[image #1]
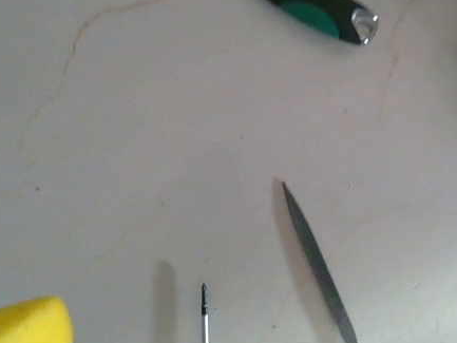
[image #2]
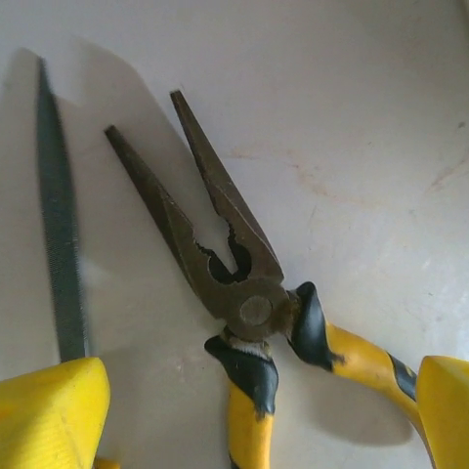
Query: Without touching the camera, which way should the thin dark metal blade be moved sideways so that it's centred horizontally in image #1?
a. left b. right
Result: a.
